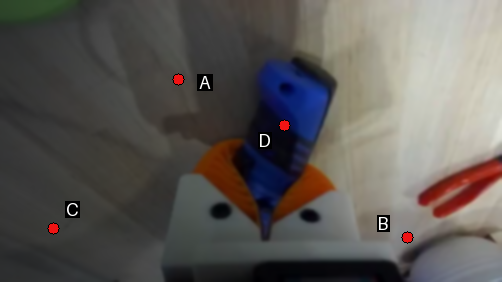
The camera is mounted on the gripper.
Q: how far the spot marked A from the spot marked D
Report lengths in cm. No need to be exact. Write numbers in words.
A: Seven centimetres.
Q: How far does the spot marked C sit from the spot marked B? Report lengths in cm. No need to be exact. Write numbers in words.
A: Forty-two centimetres.
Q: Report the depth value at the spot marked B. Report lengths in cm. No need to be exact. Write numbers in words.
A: Forty centimetres.
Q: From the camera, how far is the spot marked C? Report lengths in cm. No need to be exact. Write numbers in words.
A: Twenty-four centimetres.
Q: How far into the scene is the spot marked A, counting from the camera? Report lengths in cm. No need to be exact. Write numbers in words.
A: Sixteen centimetres.
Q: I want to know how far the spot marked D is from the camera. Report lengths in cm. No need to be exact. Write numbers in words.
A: Sixteen centimetres.
